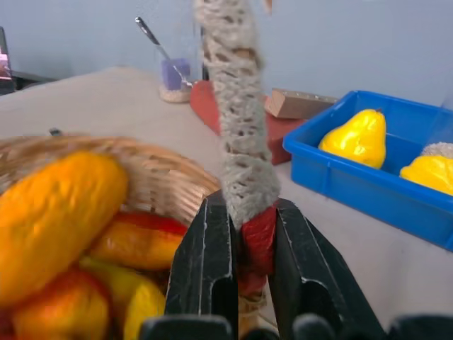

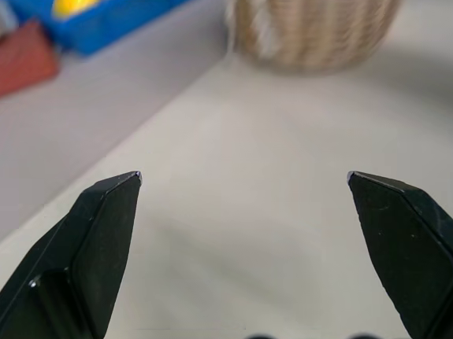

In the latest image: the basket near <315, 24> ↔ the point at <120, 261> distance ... 0.295 metres
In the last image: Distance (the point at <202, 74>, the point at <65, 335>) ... 0.347 metres
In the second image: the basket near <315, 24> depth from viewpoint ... 0.298 metres
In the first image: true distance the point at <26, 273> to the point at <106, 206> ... 0.054 metres
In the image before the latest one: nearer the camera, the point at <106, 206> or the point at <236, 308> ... the point at <236, 308>
